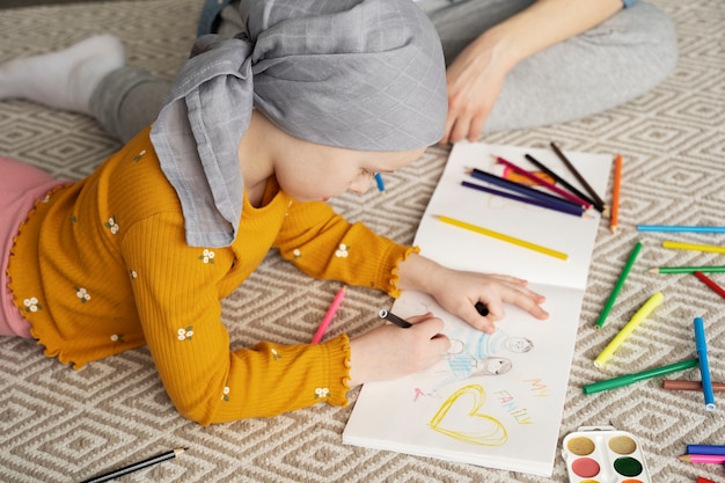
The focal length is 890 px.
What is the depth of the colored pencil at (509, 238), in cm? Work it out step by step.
Edges: (433, 216), (567, 258)
True span across the view ≈ 19.2 cm
Apparent span = √((567 − 433)² + (258 − 216)²) = 140 px
Distance = focal length × true span ÷ apparent span = 890 × 19.2 ÷ 140 = 122.1 cm
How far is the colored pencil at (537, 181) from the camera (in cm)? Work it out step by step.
Edges: (495, 157), (589, 207)
True span across the view ≈ 15.8 cm
Apparent span = √((589 − 495)² + (207 − 157)²) = 106 px
Distance = focal length × true span ÷ apparent span = 890 × 15.8 ÷ 106 = 132.7 cm
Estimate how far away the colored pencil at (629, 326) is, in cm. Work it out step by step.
Edges: (661, 292), (596, 366)
True span across the view ≈ 12.0 cm
Apparent span = √((661 − 596)² + (366 − 292)²) = 98 px
Distance = focal length × true span ÷ apparent span = 890 × 12.0 ÷ 98 = 109.0 cm
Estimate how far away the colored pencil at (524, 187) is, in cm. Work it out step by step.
Edges: (471, 170), (580, 208)
True span across the view ≈ 16.8 cm
Apparent span = √((580 − 471)² + (208 − 170)²) = 115 px
Distance = focal length × true span ÷ apparent span = 890 × 16.8 ÷ 115 = 130.0 cm
